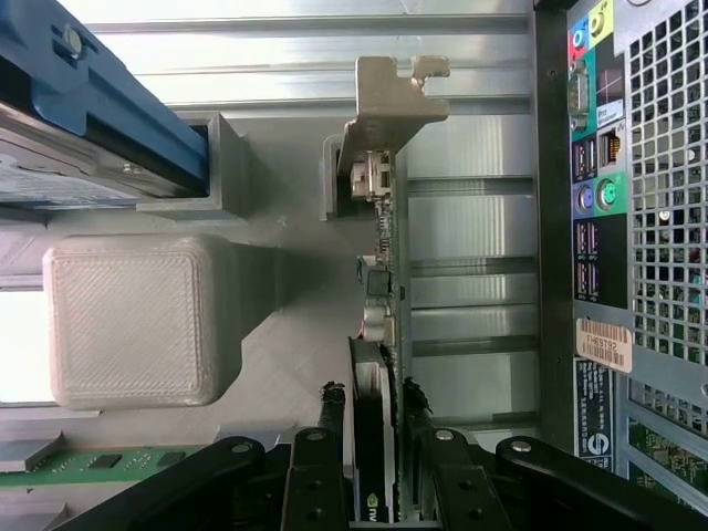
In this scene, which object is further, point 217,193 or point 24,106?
point 217,193

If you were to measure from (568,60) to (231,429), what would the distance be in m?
0.23

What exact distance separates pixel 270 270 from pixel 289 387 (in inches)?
2.33

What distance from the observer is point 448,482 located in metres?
0.08

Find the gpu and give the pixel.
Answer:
(382, 253)

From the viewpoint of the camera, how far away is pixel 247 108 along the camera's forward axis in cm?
21.1

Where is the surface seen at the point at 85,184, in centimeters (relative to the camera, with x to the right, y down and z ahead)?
(-8.6, -2.8, 13.8)

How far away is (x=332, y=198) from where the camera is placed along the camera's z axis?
17.0 cm

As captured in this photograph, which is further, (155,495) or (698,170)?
(698,170)

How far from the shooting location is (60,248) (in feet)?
0.23

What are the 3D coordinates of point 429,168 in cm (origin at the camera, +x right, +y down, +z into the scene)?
(3.8, -5.0, 21.5)

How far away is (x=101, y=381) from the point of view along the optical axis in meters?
0.07

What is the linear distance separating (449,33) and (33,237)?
0.726 feet

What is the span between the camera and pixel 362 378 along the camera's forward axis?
0.14 m

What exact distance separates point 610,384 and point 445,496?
16.5 centimetres

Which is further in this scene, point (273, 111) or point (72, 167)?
point (273, 111)

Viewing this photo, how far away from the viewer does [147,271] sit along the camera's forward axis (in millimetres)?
68

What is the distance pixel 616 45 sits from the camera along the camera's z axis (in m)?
0.16
